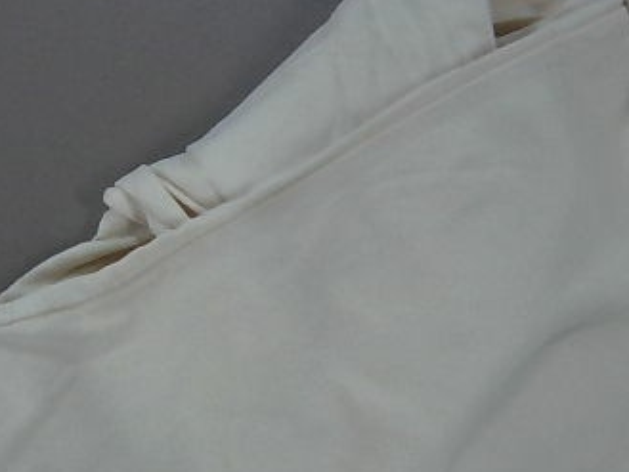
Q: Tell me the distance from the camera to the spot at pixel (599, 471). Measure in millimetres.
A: ~255 millimetres
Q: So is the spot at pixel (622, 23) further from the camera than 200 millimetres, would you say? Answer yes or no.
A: yes
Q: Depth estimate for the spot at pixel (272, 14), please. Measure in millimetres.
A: ~286 millimetres
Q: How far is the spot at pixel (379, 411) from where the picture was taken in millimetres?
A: ~257 millimetres
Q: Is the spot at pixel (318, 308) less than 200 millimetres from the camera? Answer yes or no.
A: no
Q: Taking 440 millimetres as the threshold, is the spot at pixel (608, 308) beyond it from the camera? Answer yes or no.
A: no
